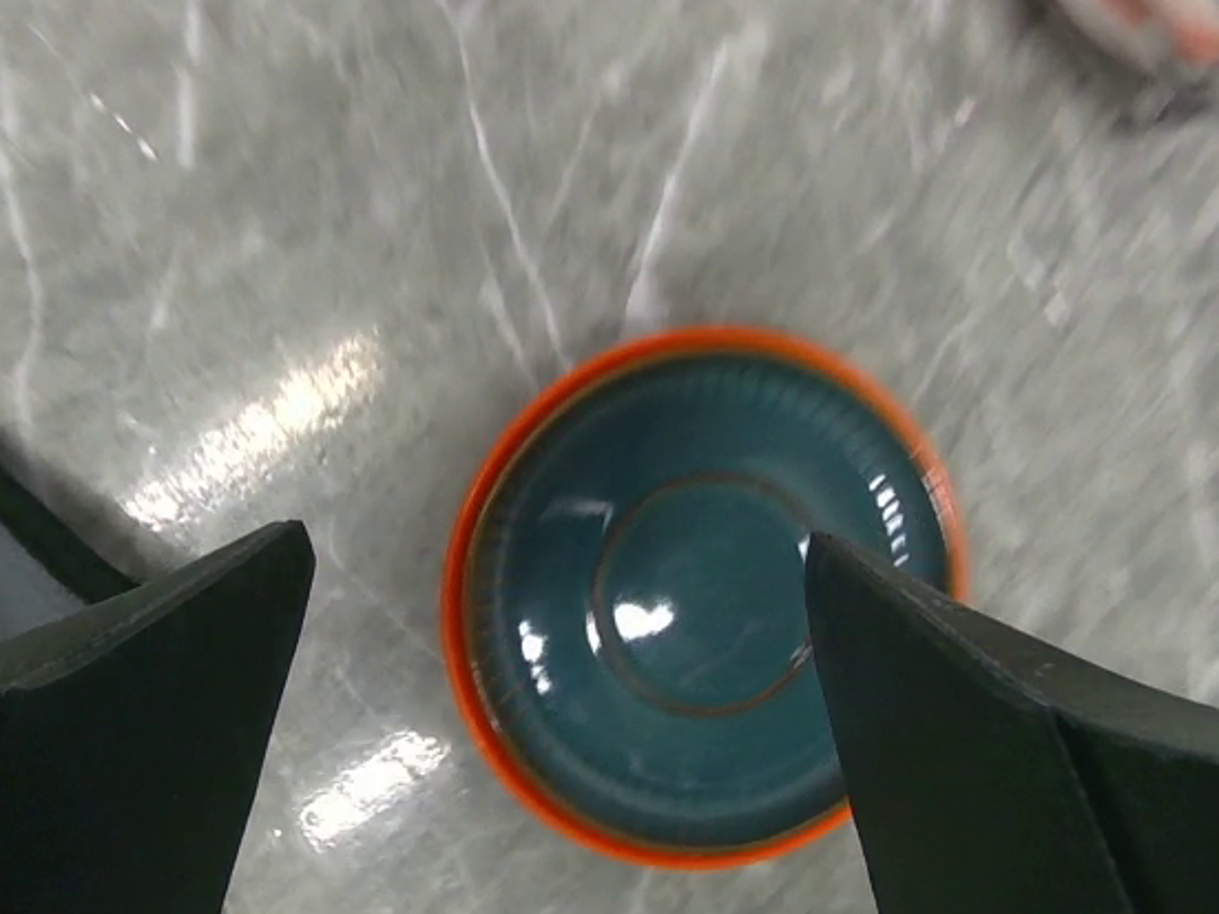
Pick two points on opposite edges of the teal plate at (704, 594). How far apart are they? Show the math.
True size ≈ 15.1 cm
Edge pixels: (563, 834), (819, 349)
Size in the image = √((819 − 563)² + (834 − 349)²) = 548 px
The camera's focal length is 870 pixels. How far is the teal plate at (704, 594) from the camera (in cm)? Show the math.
Distance from the camera = focal length × true size ÷ size in the image = 870 × 15.1 ÷ 548 = 24.0 cm
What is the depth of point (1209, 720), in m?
0.073
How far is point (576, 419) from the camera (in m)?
0.234
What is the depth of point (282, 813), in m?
0.239
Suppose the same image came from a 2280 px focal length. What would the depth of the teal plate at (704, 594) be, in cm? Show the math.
Distance from the camera = focal length × true size ÷ size in the image = 2280 × 15.1 ÷ 548 = 62.8 cm
